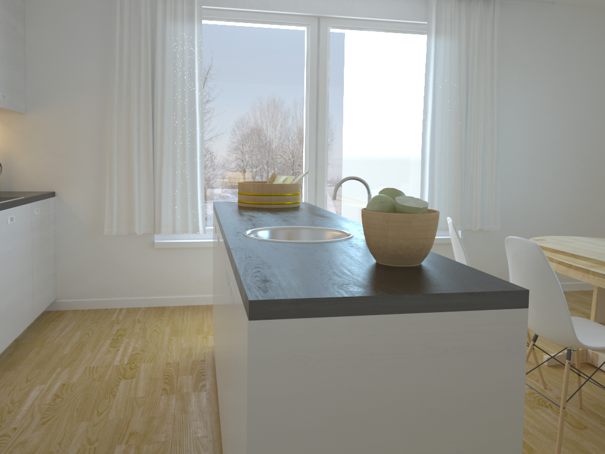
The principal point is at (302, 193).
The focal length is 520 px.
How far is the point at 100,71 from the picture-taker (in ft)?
13.5

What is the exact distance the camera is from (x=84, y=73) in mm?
4109

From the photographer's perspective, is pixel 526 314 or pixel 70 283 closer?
pixel 526 314

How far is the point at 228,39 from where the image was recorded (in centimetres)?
440

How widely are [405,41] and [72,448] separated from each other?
157 inches

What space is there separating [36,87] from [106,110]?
0.53m

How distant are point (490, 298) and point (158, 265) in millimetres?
3599

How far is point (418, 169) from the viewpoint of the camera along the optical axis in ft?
15.8

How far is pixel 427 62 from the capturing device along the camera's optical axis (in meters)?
4.63

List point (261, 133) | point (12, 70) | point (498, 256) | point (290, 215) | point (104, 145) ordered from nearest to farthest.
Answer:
point (290, 215) < point (12, 70) < point (104, 145) < point (261, 133) < point (498, 256)

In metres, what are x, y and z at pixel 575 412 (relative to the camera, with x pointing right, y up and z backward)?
(1.35, -1.08, -2.58)

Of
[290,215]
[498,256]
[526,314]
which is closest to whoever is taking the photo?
[526,314]

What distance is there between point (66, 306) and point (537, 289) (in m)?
3.52

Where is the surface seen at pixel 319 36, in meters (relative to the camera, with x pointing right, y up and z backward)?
(0.15, 1.36, -4.55)

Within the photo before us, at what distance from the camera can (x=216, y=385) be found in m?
2.83

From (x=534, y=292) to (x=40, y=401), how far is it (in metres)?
2.42

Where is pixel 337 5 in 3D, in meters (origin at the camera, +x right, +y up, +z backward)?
(0.30, 1.61, -4.47)

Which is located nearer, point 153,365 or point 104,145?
point 153,365

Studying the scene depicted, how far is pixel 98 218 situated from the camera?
4195mm

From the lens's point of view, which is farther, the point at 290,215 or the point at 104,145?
the point at 104,145

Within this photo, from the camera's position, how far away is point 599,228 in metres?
5.11

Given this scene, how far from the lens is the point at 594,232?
510cm

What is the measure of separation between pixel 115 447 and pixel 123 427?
0.16 meters
